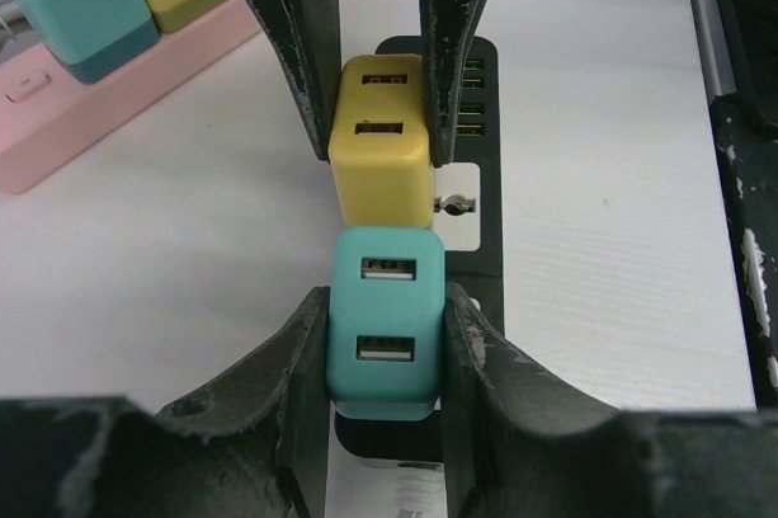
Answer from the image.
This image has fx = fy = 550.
Starting a slow downward pan at the top of the picture, which would a viewer see before the other: the teal plug at (389,283) or the yellow plug at (377,146)? the yellow plug
If the robot must leave behind whichever item appears nearer the top of the photo, which of the yellow plug at (377,146) or the teal plug at (389,283) does it take? the teal plug
